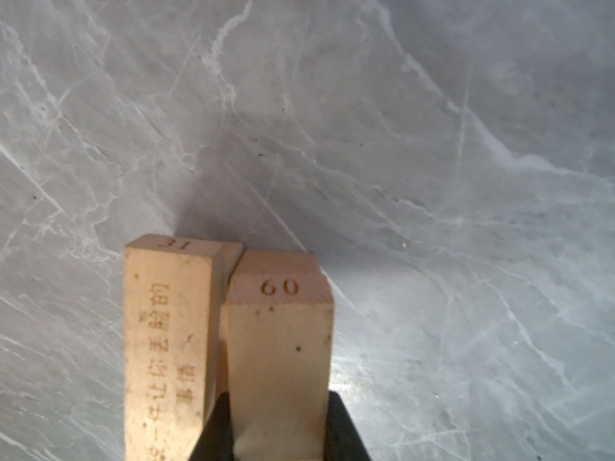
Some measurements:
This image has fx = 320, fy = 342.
Query: Depth to the spot at x=574, y=176, please. I need it in mm. Roughly is fine. Use a full sentence.
Result: Along the camera's viewing axis, the spot at x=574, y=176 is 125 mm out.
Query: Depth to the spot at x=82, y=49, please. I need it in mm. Roughly is fine. Use a full sentence.
Result: Along the camera's viewing axis, the spot at x=82, y=49 is 110 mm out.
Query: Depth to the spot at x=373, y=337, please. I need it in mm. Roughly is fine. Use a full sentence.
Result: Along the camera's viewing axis, the spot at x=373, y=337 is 137 mm out.
Query: Depth to the spot at x=322, y=123, please. I need it in mm. Roughly is fine. Use a full sentence.
Result: Along the camera's viewing axis, the spot at x=322, y=123 is 118 mm out.
Query: Depth to the spot at x=247, y=193, please. I need it in mm. Roughly is fine. Use a full sentence.
Result: Along the camera's viewing axis, the spot at x=247, y=193 is 123 mm out.
Query: Depth to the spot at x=129, y=184, please. I need it in mm. Roughly is fine. Use a full sentence.
Result: Along the camera's viewing axis, the spot at x=129, y=184 is 121 mm out.
Query: Camera-to-spot at x=229, y=17 range? I need it in mm. Roughly is fine. Use a full sentence.
Result: The spot at x=229, y=17 has a depth from the camera of 110 mm.
Query: How distant is the spot at x=322, y=123 from the spot at x=129, y=184? I need it in mm. Roughly is fine. Use a full sentence.
Result: The vector from the spot at x=129, y=184 to the spot at x=322, y=123 has a length of 79 mm.
